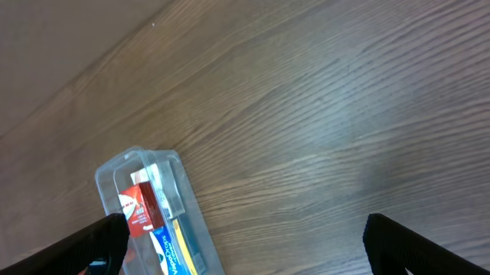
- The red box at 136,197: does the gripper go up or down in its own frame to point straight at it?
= down
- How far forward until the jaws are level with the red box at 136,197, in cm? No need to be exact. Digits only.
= 29
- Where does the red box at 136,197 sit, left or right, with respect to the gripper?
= left
